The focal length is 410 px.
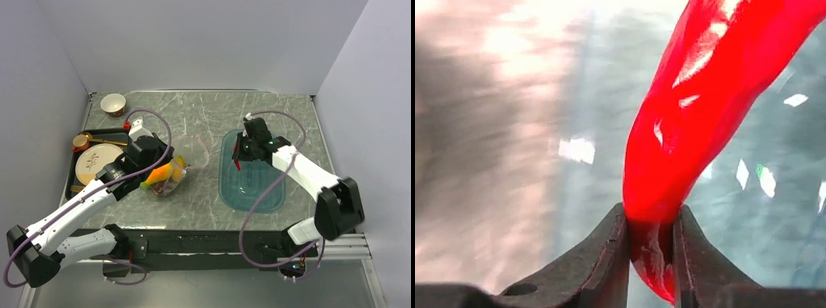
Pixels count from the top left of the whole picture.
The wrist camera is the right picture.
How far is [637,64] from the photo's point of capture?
0.809 feet

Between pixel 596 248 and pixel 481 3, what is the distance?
0.233 meters

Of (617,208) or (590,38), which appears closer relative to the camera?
(617,208)

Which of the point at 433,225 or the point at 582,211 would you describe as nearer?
the point at 582,211

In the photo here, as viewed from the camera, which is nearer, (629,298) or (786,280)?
(786,280)

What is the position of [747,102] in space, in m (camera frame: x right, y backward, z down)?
(0.030, -0.095, -0.012)

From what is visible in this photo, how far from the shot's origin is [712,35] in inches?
3.45

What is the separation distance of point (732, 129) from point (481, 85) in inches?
9.34

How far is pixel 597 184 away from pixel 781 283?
0.438ft

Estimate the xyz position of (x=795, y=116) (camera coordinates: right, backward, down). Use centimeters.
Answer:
(9.5, -21.6, -2.0)

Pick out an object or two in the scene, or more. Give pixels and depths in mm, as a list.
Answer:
- red chili [743,49]: 86 mm

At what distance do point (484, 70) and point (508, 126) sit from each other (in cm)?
4.1

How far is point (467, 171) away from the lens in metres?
0.325

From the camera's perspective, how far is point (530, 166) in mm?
300

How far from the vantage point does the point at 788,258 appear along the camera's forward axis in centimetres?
23.7

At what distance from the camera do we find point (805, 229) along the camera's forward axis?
0.750ft

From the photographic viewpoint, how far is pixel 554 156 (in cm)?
28.9

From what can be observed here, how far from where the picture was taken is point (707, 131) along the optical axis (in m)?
0.098
